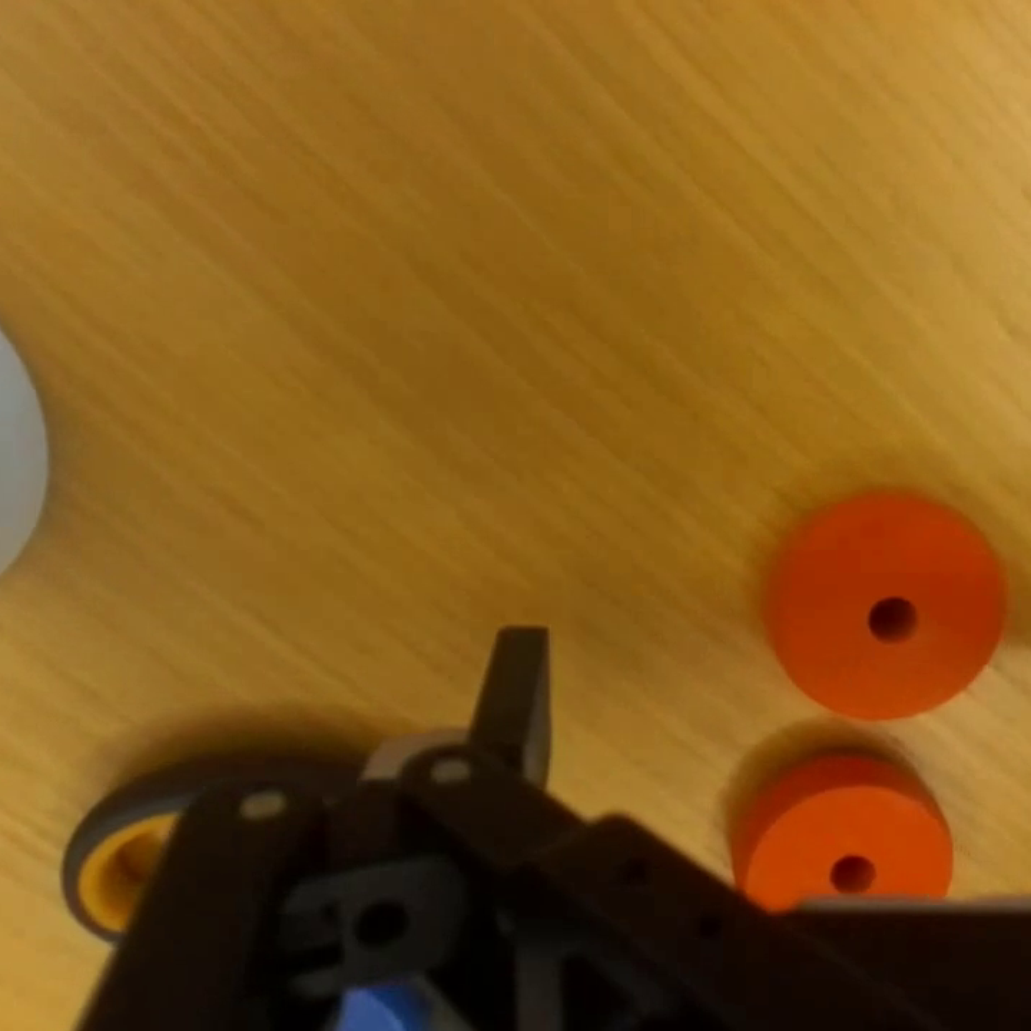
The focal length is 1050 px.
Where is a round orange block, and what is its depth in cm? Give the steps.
Location: (889, 582)
Endpoints: (777, 658), (991, 551)
Apparent span = √((991 - 777)² + (658 - 551)²) = 239 px
Real span ≈ 3.6 cm
Depth = focal length × real span / apparent span = 1050 × 3.6 / 239 = 15.8 cm
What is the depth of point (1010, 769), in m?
0.18
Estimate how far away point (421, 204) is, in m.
0.15
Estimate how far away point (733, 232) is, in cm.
15.1
